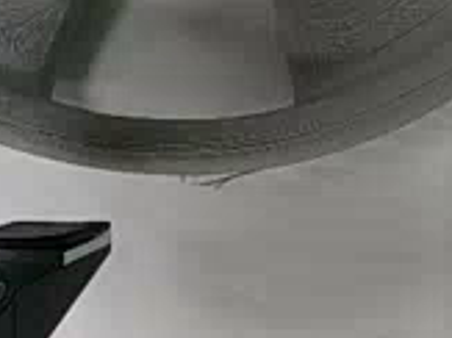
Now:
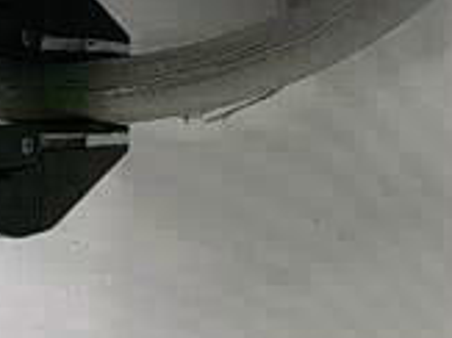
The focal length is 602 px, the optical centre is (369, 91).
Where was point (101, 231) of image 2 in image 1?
hidden
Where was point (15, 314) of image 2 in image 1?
hidden
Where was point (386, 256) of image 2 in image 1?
[348, 289]
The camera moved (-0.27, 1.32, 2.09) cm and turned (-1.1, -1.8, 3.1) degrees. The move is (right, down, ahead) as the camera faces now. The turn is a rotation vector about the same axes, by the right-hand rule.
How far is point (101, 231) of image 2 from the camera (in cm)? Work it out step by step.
Match in image 1: hidden, so can't triangulate
Estimated depth ~ 19.2 cm
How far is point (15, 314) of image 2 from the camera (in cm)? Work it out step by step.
Match in image 1: hidden, so can't triangulate
Estimated depth ~ 19.2 cm
